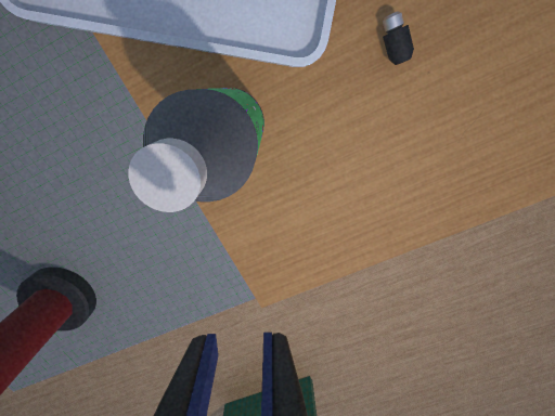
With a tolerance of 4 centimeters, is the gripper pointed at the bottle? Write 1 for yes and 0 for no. 0
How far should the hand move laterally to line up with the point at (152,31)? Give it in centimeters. Left: 10.2 centimeters.
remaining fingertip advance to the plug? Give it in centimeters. 24.1 centimeters.
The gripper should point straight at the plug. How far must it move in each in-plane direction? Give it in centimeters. Right: 12.4 centimeters, up: 10.9 centimeters.
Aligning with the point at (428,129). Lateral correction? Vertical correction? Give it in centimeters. Right: 17.9 centimeters, up: 2.7 centimeters.
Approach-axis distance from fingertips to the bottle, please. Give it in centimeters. 9.2 centimeters.
